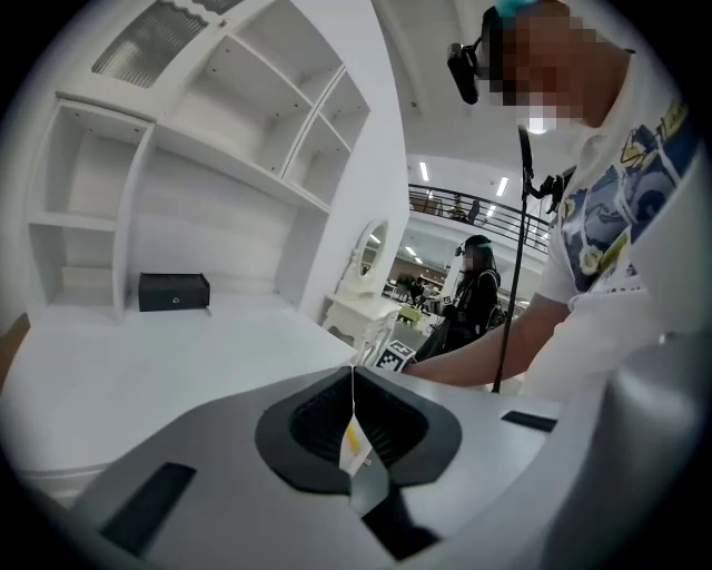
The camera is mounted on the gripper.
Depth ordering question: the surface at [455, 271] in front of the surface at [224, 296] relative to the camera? No
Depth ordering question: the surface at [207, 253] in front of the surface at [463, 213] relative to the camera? Yes
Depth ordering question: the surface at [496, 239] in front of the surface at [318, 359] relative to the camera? No
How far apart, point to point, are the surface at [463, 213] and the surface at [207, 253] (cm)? 500.2 cm
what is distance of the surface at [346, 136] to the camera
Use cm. 69.3 cm
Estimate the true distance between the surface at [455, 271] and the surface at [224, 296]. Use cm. 420.6 cm
